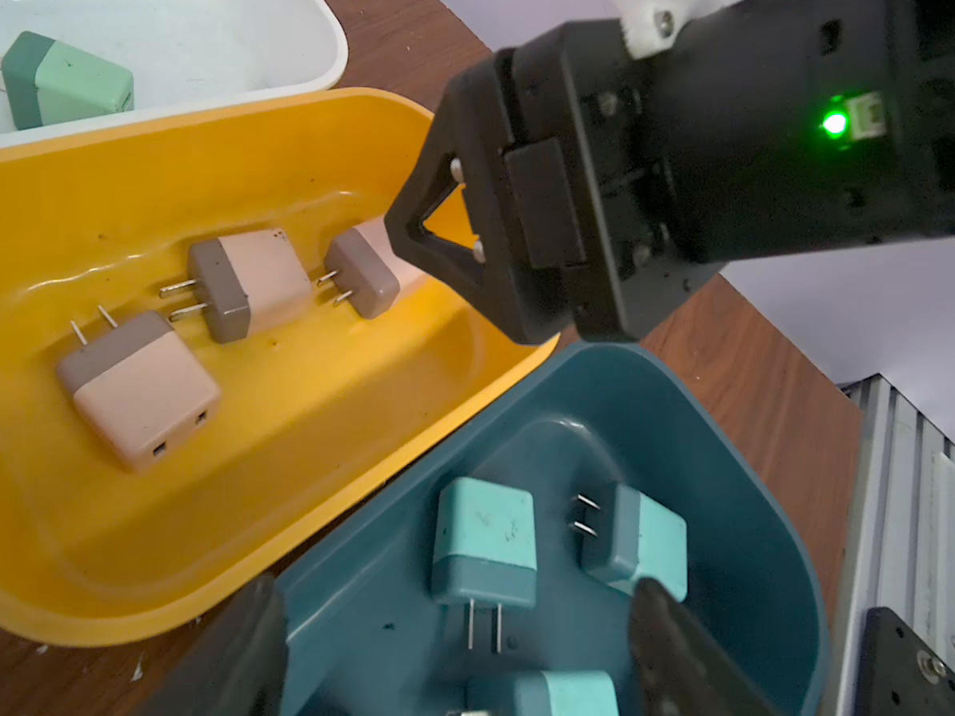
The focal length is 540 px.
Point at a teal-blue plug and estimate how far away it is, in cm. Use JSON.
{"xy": [482, 551], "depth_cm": 22.3}
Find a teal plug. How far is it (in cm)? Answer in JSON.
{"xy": [637, 534], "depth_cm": 25.7}
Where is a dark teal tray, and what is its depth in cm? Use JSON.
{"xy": [600, 422], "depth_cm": 29.7}
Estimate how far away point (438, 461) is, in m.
0.20
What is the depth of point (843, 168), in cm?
10.1
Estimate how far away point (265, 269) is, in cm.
24.5
